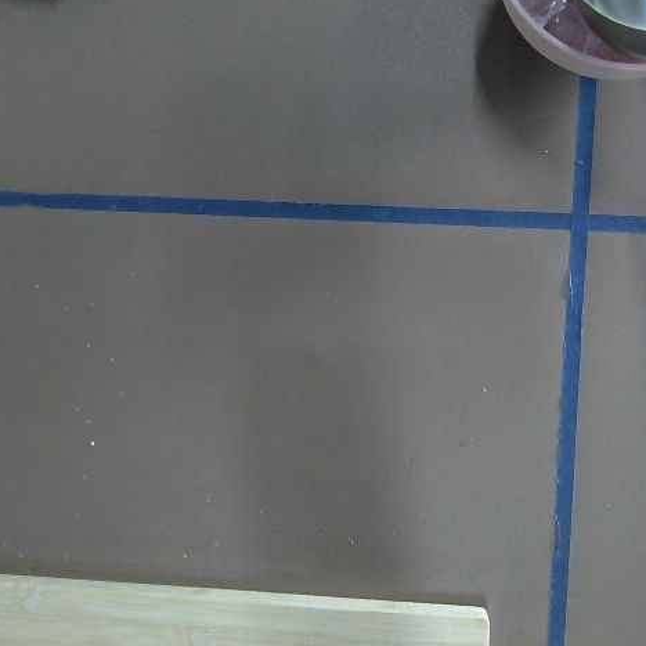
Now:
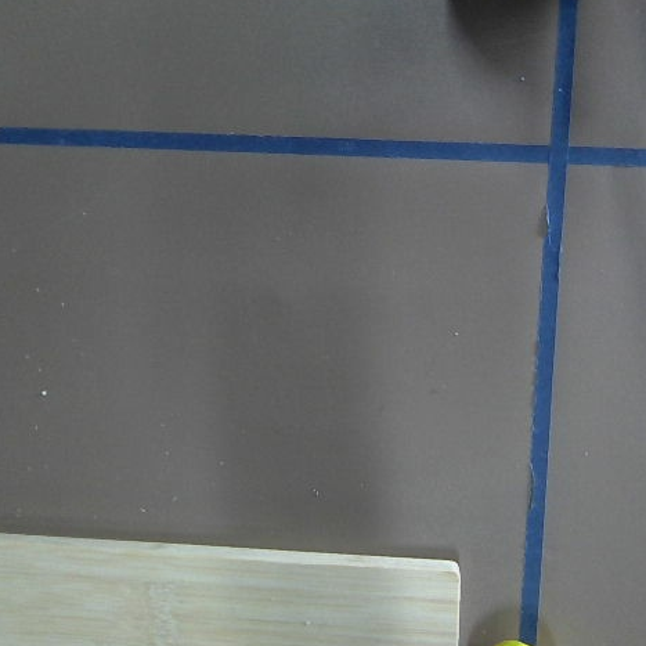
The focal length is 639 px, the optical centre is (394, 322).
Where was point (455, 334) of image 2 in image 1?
[483, 389]
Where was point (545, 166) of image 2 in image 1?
[567, 233]
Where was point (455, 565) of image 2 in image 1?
[484, 611]
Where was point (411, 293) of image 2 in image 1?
[441, 351]
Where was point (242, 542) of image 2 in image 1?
[279, 588]
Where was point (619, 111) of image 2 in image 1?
[636, 182]
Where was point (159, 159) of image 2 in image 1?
[205, 225]
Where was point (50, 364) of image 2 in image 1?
[99, 416]
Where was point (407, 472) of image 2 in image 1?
[437, 521]
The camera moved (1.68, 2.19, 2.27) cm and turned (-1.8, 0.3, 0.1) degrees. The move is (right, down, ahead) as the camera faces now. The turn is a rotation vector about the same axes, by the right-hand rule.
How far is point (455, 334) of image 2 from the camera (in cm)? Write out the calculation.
In image 1: (483, 389)
Lens distortion: small
Corrected for the turn = (483, 389) rotated by (1.8, -0.3, -0.1) degrees = (479, 369)
Shift in y = 369 - 334 = 35 px
Pixels from centre = 369 - 322 = 47 px
Depth = (focal length × move down - pixels from centre × move ahead) / shift = (639 × 2.19 - 47 × 2.27) / 35 = (1399.41 - 106.69) / 35 = 1292.72 / 35 = 36.9 cm
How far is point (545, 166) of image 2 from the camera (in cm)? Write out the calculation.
In image 1: (567, 233)
Lens distortion: small
Corrected for the turn = (567, 233) rotated by (1.8, -0.3, -0.1) degrees = (564, 212)
Shift in y = 212 - 166 = 46 px
Pixels from centre = 212 - 322 = -110 px
Depth = (focal length × move down - pixels from centre × move ahead) / shift = (639 × 2.19 - (-110) × 2.27) / 46 = (1399.41 - (-249.7)) / 46 = 1649.11 / 46 = 35.9 cm
